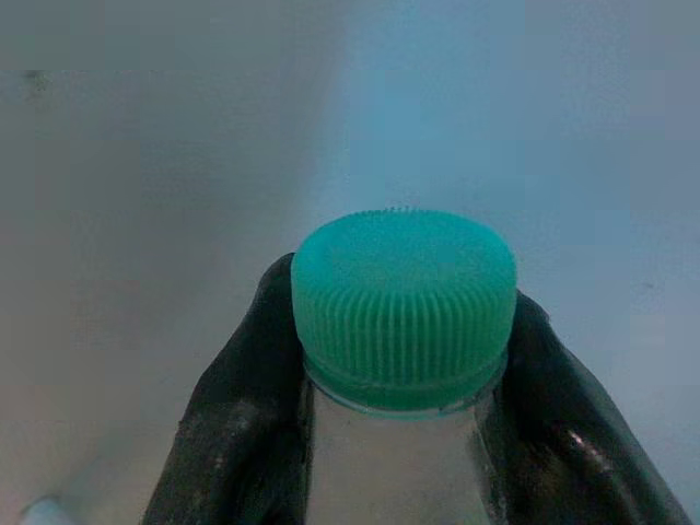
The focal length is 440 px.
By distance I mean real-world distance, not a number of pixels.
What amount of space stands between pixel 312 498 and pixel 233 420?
0.081ft

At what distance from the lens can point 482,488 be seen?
0.218ft

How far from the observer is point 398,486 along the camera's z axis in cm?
6.6

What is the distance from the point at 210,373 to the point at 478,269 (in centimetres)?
4.3

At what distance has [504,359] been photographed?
2.64 inches

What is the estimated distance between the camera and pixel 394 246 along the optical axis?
0.221 ft

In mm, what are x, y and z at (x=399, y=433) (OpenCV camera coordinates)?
(8, 25, 64)

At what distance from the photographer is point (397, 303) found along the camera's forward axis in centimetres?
5.9

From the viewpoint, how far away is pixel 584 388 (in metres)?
0.061

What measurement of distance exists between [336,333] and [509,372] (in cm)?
2.8

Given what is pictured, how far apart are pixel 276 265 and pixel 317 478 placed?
38mm

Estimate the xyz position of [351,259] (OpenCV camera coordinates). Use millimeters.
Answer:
(1, 0, 66)

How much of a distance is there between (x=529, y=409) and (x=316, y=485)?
0.036 m

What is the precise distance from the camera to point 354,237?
2.77 inches

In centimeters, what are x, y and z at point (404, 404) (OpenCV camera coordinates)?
(0.8, 2.0, 6.1)

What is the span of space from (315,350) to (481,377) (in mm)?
25

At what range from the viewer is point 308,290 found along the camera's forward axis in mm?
63

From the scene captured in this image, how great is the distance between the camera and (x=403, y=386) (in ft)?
0.197
